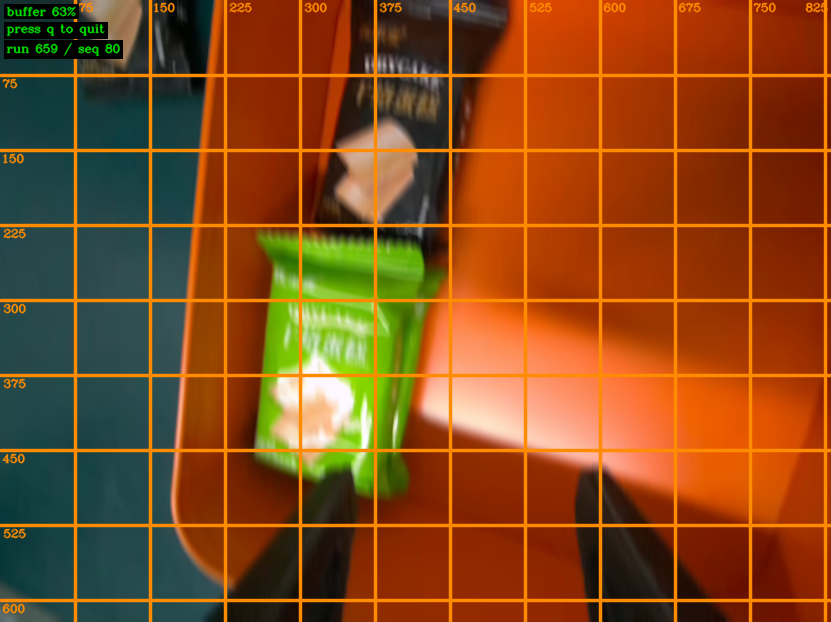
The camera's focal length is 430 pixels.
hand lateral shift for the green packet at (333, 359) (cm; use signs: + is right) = -3.8
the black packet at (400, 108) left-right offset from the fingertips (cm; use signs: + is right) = -1.7
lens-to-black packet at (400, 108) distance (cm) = 14.2
